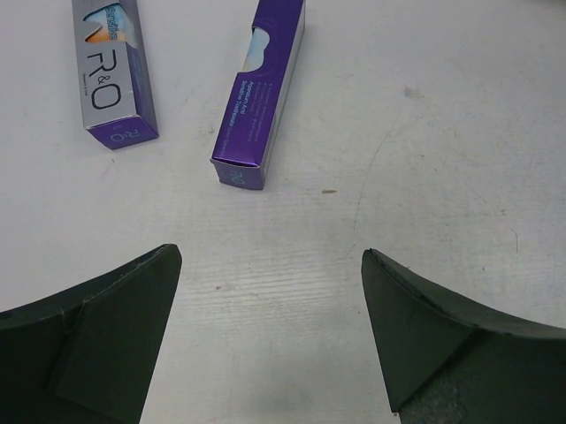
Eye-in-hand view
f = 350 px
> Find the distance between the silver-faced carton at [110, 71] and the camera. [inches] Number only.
12
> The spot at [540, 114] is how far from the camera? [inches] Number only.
12
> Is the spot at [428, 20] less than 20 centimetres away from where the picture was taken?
no
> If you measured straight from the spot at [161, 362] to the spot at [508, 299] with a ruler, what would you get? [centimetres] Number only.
27
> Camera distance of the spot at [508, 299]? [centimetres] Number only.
27
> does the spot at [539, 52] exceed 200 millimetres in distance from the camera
yes
